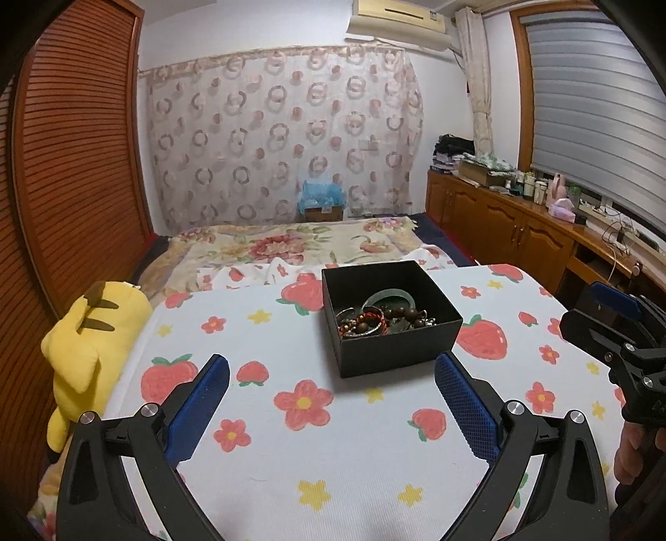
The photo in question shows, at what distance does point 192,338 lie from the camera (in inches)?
11.56

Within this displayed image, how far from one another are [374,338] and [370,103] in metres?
2.124

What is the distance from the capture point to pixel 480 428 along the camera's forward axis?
0.210 ft

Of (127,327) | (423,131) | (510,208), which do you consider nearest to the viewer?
(127,327)

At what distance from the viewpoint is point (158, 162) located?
1.595 m

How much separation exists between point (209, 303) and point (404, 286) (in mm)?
288

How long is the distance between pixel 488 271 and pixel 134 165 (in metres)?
1.397

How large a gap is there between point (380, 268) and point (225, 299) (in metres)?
0.231

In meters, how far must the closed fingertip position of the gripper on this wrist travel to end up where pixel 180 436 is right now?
0.087

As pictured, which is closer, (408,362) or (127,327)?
(408,362)

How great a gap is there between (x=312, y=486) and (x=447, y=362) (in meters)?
0.152

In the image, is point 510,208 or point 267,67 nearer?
point 510,208

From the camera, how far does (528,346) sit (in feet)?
0.850

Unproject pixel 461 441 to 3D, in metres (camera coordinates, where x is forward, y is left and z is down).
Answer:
(0.177, -0.116, 0.142)

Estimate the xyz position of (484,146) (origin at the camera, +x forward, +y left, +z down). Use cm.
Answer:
(162.3, -125.6, -113.0)

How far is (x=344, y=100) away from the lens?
1667 mm

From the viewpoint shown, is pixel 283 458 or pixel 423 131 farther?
pixel 423 131

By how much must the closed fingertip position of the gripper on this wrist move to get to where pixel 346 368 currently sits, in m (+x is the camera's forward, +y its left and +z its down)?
(0.107, -0.013, 0.047)

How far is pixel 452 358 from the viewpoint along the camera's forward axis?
0.098 m

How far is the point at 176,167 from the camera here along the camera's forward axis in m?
1.664

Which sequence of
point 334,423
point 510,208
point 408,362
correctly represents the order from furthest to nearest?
point 510,208 → point 408,362 → point 334,423

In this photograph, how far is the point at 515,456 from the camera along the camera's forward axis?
4.1 centimetres

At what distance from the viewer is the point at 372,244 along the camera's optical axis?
121.8cm

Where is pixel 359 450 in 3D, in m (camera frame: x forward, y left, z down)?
(0.182, -0.023, 0.140)

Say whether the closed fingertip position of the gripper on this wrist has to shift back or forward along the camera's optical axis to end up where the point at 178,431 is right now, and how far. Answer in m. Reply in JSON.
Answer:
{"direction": "back", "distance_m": 0.072}

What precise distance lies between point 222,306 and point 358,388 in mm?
229

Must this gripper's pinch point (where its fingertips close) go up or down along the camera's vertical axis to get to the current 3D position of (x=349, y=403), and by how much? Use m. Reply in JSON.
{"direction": "down", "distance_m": 0.079}
